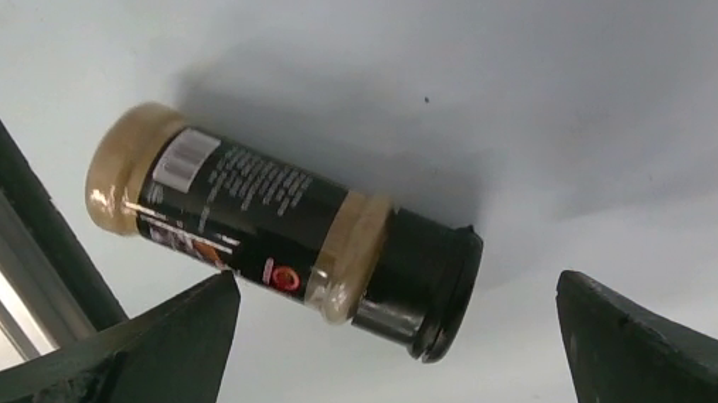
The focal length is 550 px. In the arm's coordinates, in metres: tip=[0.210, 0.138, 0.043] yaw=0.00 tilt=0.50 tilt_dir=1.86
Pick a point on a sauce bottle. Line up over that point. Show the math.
Sauce bottle: pixel (378, 267)
Going straight down, the gripper lands at: (394, 284)
Error right in the picture: about -0.004 m
Error up in the picture: about 0.006 m
Picture right, in the arm's axes = (cos(yaw), sin(yaw)) = (cos(0.00), sin(0.00)) = (1.000, 0.000)
Picture up, in the arm's axes = (-sin(yaw), cos(yaw)) = (0.000, 1.000)
Move = error right * picture right + error up * picture up = -0.004 * (1.000, 0.000) + 0.006 * (0.000, 1.000) = (-0.004, 0.006) m
New position = tip + move = (0.210, 0.138) + (-0.004, 0.006) = (0.206, 0.144) m
Distance to move = sqrt((-0.004)^2 + 0.006^2) = 0.007 m
Lined up before moving (within 0.02 m)? 0.007 < 0.02, so yes
